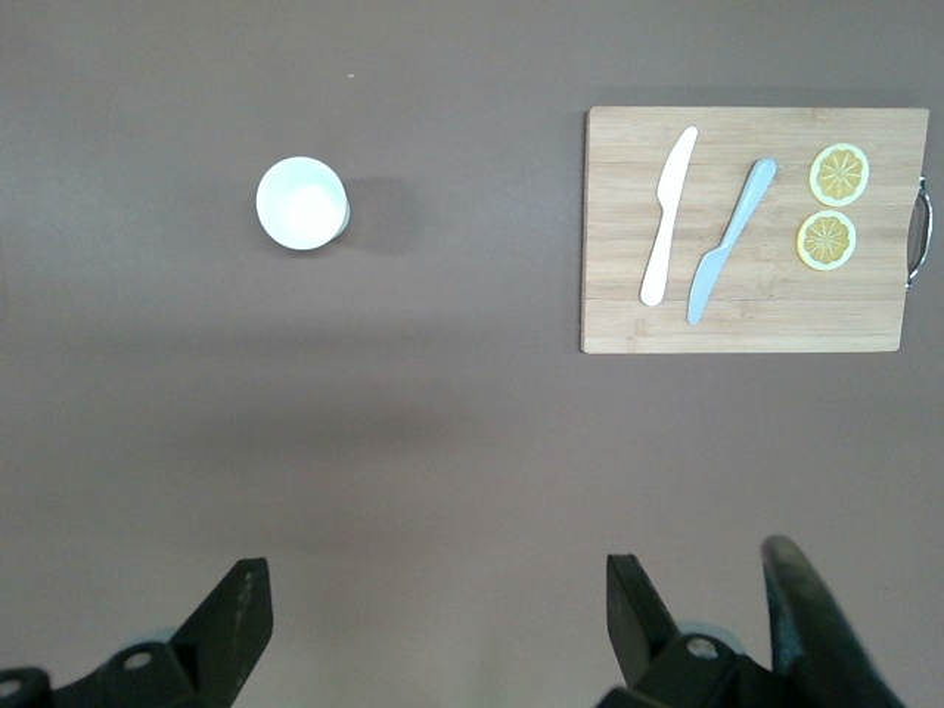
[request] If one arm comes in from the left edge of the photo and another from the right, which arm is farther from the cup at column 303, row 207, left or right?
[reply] right
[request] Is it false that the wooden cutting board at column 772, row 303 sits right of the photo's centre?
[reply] no
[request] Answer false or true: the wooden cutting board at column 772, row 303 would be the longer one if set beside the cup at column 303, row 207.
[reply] true
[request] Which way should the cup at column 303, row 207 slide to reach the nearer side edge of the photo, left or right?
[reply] left
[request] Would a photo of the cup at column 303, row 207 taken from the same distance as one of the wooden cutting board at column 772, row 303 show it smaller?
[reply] yes
